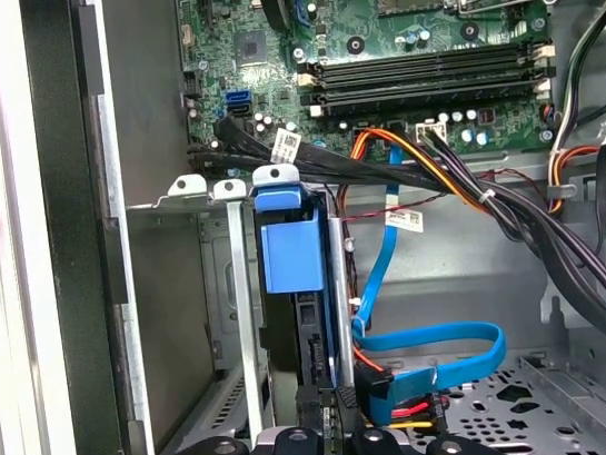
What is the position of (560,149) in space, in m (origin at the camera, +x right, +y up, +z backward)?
(0.162, 0.049, -0.277)

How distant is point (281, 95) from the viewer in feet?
0.991

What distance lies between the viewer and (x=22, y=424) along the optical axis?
35.0cm

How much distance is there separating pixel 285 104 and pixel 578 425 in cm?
25.4

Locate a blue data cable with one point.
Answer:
(470,368)

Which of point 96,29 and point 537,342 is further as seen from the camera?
point 537,342

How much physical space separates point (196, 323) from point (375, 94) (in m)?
0.192

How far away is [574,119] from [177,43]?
268 millimetres

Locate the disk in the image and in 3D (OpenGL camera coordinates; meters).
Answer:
[287, 248], at (-0.006, -0.008, -0.166)

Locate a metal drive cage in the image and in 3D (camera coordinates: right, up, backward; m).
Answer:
[244, 298], at (-0.023, -0.028, -0.171)

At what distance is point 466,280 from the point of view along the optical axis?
0.316 metres

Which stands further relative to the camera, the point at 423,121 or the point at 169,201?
the point at 423,121

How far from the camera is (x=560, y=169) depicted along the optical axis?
10.75 inches

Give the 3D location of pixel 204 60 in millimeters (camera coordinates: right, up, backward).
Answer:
(-69, 116, -307)

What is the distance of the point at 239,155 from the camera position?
261 millimetres

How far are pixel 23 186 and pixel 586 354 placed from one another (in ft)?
1.385

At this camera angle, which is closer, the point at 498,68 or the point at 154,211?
the point at 154,211

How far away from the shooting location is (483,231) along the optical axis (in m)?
0.314

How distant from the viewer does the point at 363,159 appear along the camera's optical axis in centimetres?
27.2

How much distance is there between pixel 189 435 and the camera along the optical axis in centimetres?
21.7
